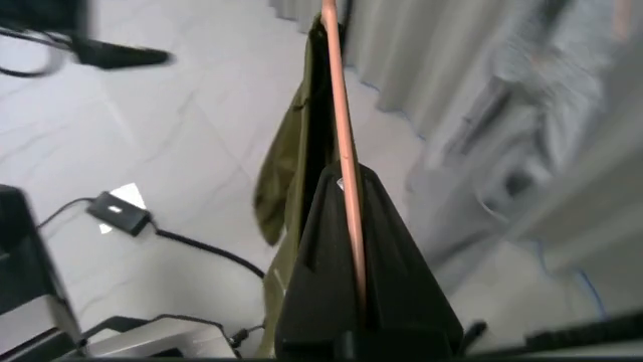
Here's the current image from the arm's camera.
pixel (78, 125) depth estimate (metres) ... 1.41
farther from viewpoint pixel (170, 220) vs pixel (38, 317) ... pixel (170, 220)
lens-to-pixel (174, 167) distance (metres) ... 1.36
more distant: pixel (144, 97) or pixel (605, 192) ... pixel (144, 97)
